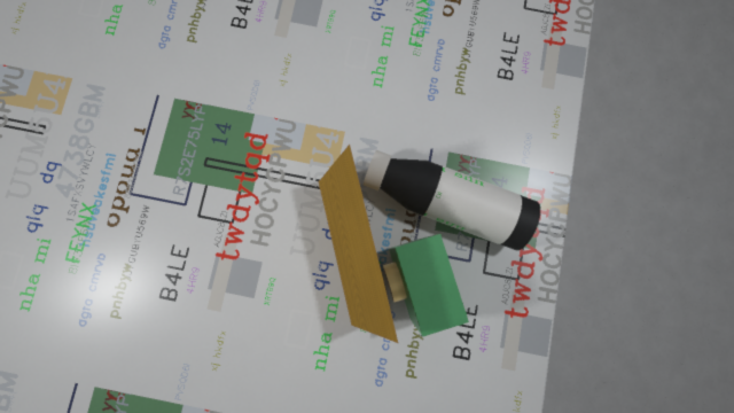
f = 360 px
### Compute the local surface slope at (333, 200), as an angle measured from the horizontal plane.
71 degrees

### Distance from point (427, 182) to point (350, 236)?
2.7 inches

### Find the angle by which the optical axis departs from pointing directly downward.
7 degrees

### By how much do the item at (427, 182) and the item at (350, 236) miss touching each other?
0.2 inches

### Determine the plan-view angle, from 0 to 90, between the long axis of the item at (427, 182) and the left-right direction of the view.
21 degrees

